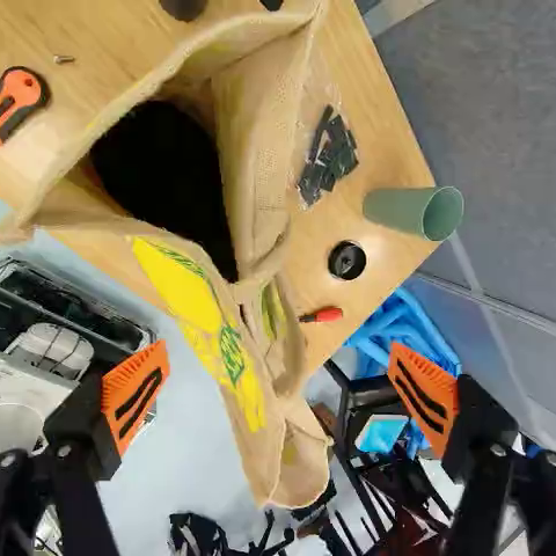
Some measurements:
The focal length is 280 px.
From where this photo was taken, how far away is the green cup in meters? 0.479 m
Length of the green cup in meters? 0.171 m
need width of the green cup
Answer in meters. 0.079 m
